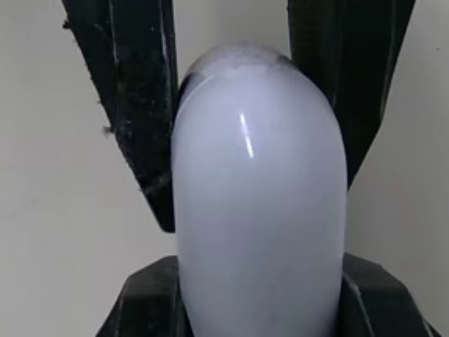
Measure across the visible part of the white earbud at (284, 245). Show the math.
Actual span ≈ 2.0 cm
Opposite edges: (179, 245), (343, 245)
Span in pixels = 343 - 179 = 164 px
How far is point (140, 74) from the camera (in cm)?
7.9
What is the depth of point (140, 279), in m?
0.080
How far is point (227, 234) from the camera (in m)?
0.069
